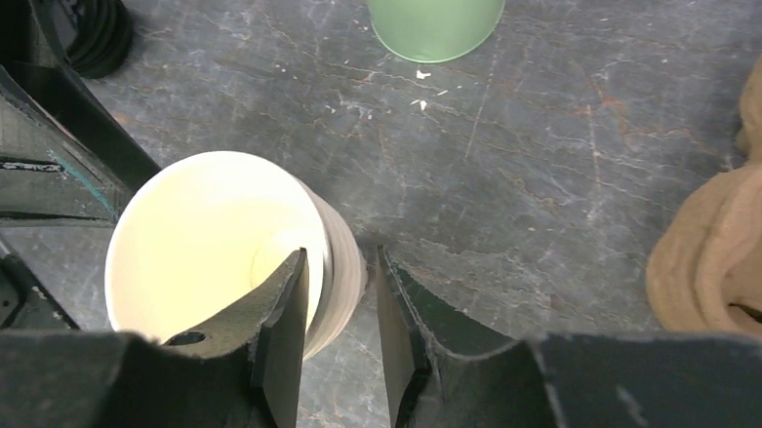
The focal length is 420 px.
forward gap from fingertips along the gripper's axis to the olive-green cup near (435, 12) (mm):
190
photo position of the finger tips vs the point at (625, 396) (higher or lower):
higher
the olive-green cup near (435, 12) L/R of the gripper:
right
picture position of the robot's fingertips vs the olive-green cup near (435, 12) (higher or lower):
lower
